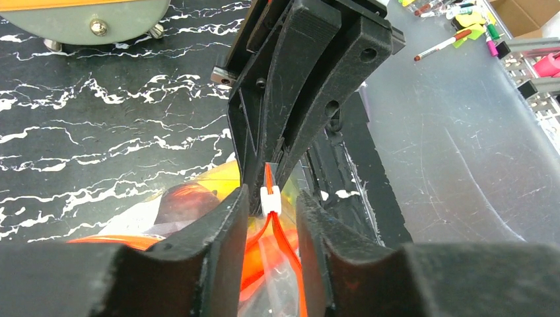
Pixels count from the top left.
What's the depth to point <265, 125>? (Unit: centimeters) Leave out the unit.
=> 15.2
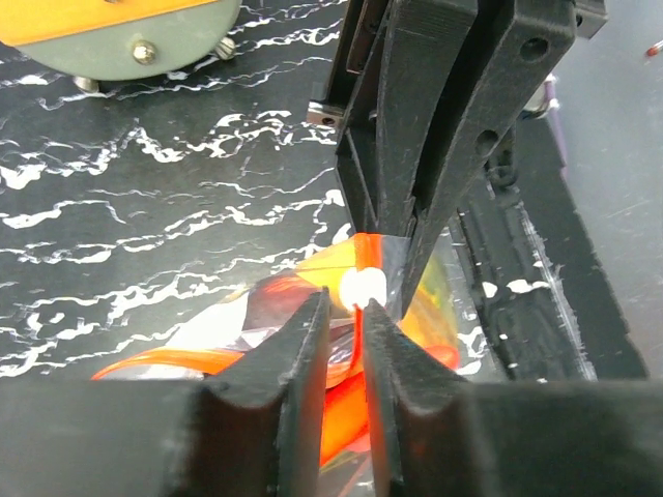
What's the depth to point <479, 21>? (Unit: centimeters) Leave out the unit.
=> 13.4
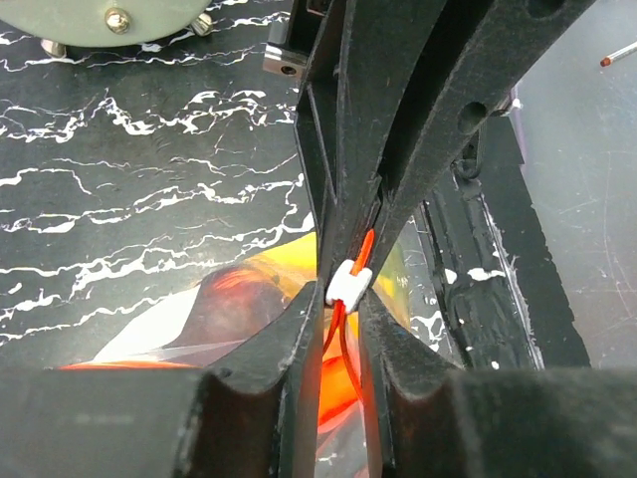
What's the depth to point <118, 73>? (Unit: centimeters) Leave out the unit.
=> 48.1
